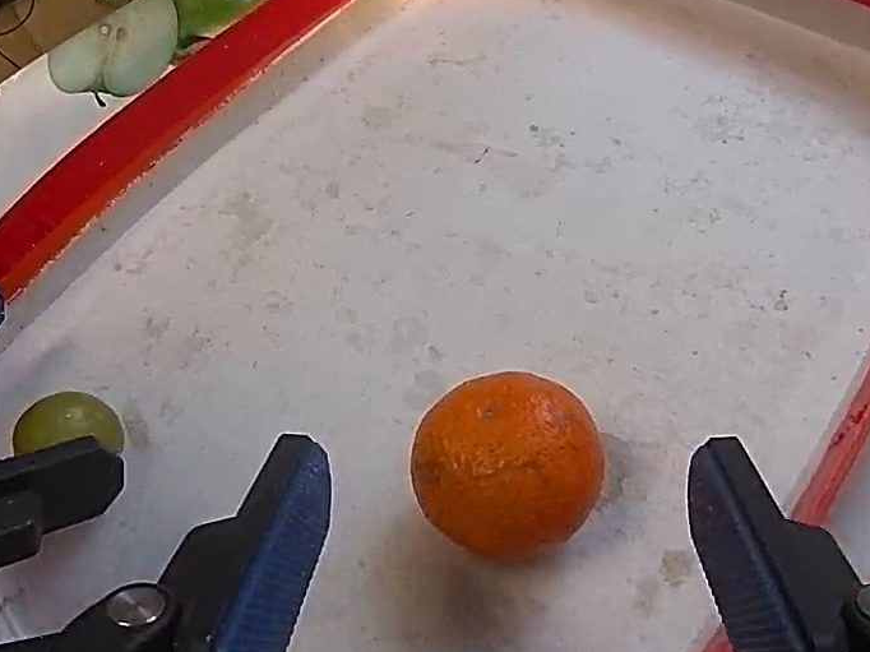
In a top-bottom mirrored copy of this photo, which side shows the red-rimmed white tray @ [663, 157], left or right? right
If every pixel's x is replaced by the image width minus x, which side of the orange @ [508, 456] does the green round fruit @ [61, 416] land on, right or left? right
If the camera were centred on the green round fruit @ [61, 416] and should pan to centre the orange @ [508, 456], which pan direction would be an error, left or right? left
